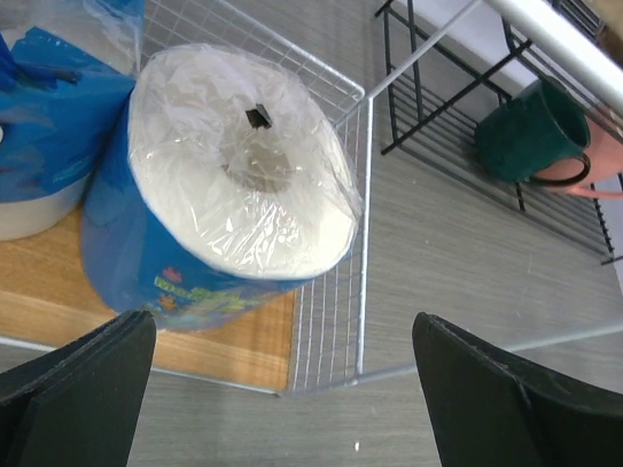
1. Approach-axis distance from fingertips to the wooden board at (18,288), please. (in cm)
5.3 cm
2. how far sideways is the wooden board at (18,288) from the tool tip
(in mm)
left 131 mm
